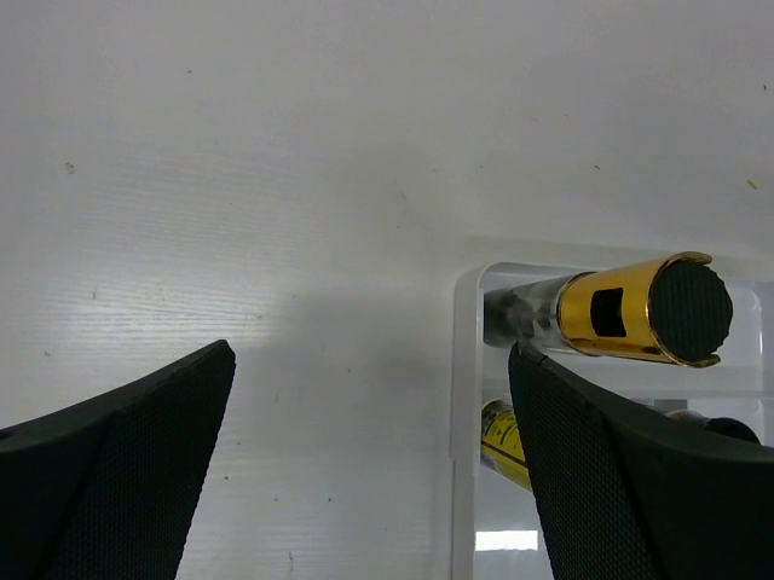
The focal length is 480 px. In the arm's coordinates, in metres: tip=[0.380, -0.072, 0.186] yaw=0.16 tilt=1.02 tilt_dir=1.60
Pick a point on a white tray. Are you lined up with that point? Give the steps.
White tray: at (498, 544)
Where the gripper would land, going straight down: (322, 349)
Offset right in the image ≈ 0.124 m
Offset up in the image ≈ -0.133 m
Image right, in the arm's axes = (cos(yaw), sin(yaw)) = (cos(0.16), sin(0.16)) = (0.987, 0.159)
Image up, in the arm's axes = (-sin(yaw), cos(yaw)) = (-0.159, 0.987)
Move = offset right × image right + offset up × image up = 0.124 × (0.987, 0.159) + (-0.133) × (-0.159, 0.987) = (0.144, -0.112) m
Target = tip + move = (0.380, -0.072) + (0.144, -0.112) = (0.524, -0.184) m
Distance to move = √(0.144² + (-0.112)²) = 0.182 m
Lined up (within 0.02 m)? 0.182 ≥ 0.02, so no
